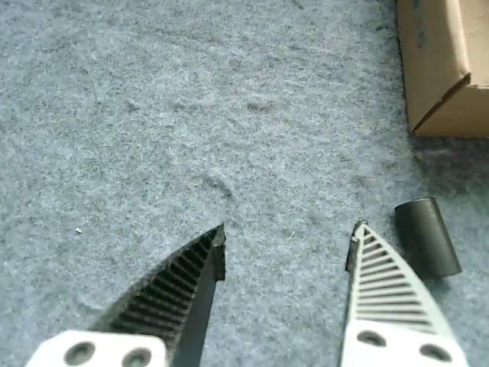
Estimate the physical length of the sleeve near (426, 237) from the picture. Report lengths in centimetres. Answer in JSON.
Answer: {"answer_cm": 3.4}
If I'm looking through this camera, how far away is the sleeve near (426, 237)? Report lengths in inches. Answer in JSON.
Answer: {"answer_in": 5.9}
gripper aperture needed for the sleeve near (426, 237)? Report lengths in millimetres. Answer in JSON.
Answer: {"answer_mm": 21}
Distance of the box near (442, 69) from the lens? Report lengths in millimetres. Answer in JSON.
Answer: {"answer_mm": 140}
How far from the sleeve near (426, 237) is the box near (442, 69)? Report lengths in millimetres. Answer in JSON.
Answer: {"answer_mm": 70}
